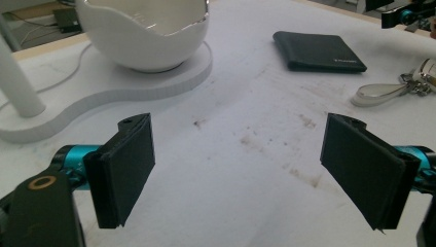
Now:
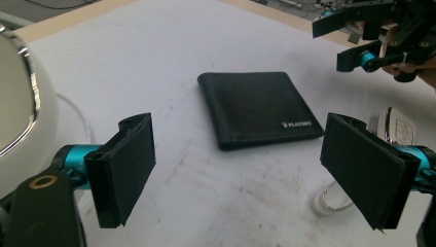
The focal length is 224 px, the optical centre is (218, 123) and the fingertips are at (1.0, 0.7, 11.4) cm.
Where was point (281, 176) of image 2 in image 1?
[330, 86]
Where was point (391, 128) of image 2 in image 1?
[425, 68]
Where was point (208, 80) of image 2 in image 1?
[281, 34]
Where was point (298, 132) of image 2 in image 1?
[345, 64]
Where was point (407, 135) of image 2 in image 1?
out of view
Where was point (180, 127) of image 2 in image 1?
[261, 58]
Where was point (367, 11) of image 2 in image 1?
out of view
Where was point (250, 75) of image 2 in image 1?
[312, 35]
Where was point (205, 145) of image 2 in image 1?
[278, 67]
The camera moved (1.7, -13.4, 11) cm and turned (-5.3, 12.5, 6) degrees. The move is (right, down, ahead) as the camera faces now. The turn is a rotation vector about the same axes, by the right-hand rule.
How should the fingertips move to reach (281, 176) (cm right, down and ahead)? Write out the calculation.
Same point in image 1: (330, 86)
Lens distortion: small
Without the rotation = (330, 86) rotated by (5.3, -12.5, -6) degrees = (271, 60)
Shift in y = 60 − 176 = -116 px
Pixels from centre = 60 − 123 = -63 px
Depth = (focal length × move down − pixels from centre × move ahead) / shift = (224 × (-13.4) − (-63) × 11) / (-116) = (-3001.6 − (-693)) / (-116) = -2308.6 / (-116) = 19.9 cm
Right of the camera = (x − centre x) × depth / focal length = (281 − 218) × 19.9 / 224 = 5.6 cm
Down from the camera = (y − centre y) × depth / focal length = (176 − 123) × 19.9 / 224 = 4.7 cm
Offset = (right, down, depth) − fingertips = (5.6, 4.7, 19.9) − (1.0, 0.7, 11.4) = (4.6, 4.0, 8.5) cm
Would the fingertips close on that exact spot? no
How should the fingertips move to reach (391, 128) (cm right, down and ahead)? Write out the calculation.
Same point in image 1: (425, 68)
Lens distortion: small
Without the rotation = (425, 68) rotated by (5.3, -12.5, -6) degrees = (346, 39)
Shift in y = 39 − 128 = -89 px
Pixels from centre = 39 − 123 = -84 px
Depth = (focal length × move down − pixels from centre × move ahead) / shift = (224 × (-13.4) − (-84) × 11) / (-89) = (-3001.6 − (-924)) / (-89) = -2077.6 / (-89) = 23.3 cm
Right of the camera ≈ 18.2 cm
Down from the camera ≈ 0.5 cm
Offset = (right, down, depth) − fingertips = (18.2, 0.5, 23.3) − (1.0, 0.7, 11.4) = (17.2, -0.2, 11.9) cm
Would the fingertips close on that exact spot? no
